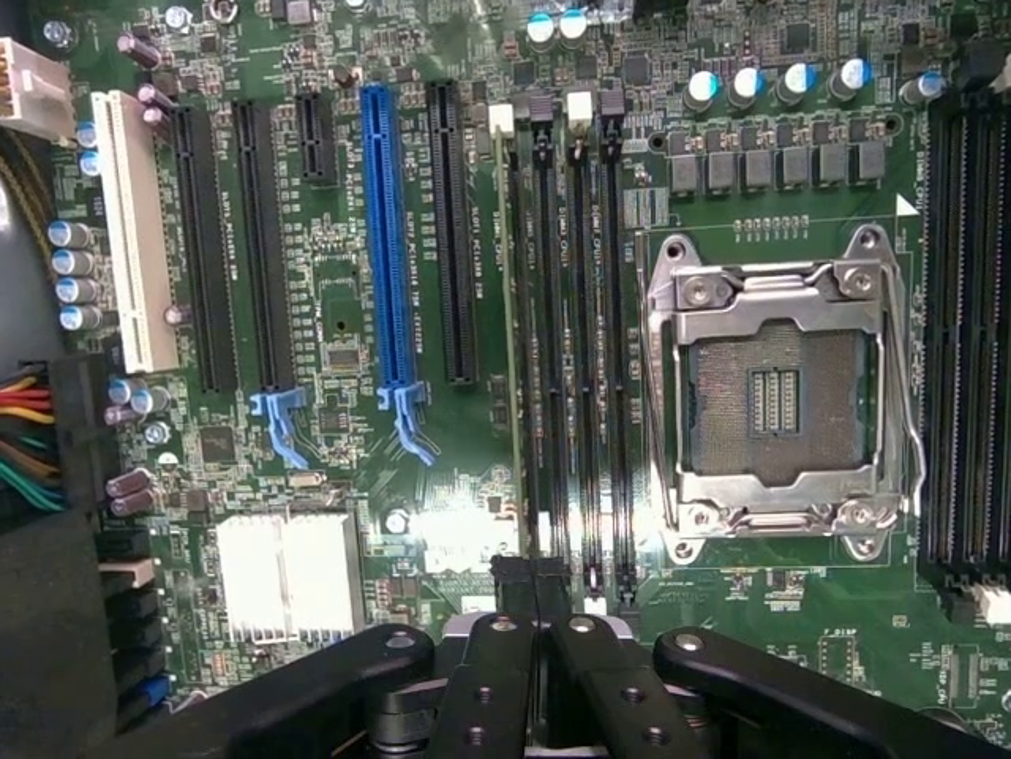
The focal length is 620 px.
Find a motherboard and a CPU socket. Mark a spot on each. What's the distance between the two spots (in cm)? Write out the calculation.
Motherboard: pixel (612, 288), depth ≈ 19.1 cm
CPU socket: pixel (784, 430), depth ≈ 19.0 cm
Difference across the image ≈ 6.9 cm
Depth difference = 19.1 - 19.0 = 0.1 cm
Total distance = sqrt(difference across the image^2 + depth difference^2) = sqrt(6.9^2 + 0.1^2) = 6.9 cm
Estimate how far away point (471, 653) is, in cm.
9.7
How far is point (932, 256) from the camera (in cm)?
18.1
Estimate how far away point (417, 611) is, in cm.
21.3
